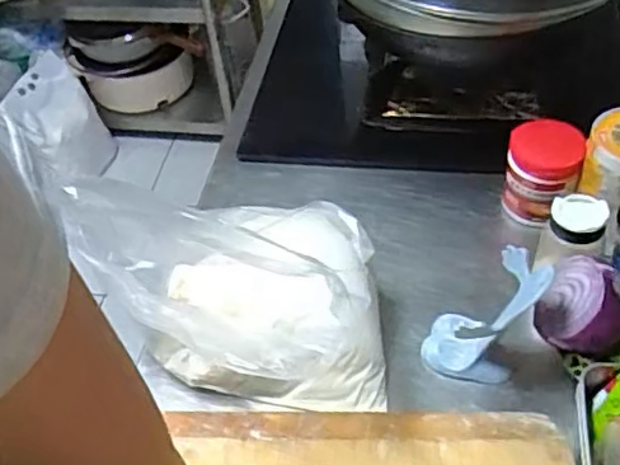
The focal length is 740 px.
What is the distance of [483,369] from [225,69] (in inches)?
58.50

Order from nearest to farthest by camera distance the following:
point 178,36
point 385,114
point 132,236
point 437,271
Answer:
point 132,236, point 437,271, point 385,114, point 178,36

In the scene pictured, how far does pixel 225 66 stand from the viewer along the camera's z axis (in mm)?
1977

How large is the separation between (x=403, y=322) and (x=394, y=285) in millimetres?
42

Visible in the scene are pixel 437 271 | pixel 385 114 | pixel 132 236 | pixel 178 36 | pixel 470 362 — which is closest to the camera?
pixel 132 236

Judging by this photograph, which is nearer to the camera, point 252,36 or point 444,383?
point 444,383

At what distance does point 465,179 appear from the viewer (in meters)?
0.811

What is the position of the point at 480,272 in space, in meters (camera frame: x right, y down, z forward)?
(0.167, 0.039, 0.719)

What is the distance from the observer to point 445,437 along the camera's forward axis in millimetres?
578

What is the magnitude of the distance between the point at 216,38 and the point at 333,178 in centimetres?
114.0

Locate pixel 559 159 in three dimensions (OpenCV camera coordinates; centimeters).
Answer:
(24.4, -7.1, 72.0)

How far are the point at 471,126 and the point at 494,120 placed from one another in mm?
27

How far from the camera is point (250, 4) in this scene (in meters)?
1.841

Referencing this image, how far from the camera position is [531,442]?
1.853 feet

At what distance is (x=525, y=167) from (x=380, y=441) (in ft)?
1.017

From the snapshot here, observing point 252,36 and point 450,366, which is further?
point 252,36

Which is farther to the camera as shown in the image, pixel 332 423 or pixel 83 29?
pixel 83 29

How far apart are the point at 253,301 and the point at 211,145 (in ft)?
4.897

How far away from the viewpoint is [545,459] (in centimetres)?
55.4

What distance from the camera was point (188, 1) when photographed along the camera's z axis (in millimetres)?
1767

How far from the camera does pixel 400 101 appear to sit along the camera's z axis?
2.883 ft

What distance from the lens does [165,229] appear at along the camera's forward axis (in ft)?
1.746

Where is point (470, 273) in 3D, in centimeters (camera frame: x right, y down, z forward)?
(15.8, 4.1, 72.2)
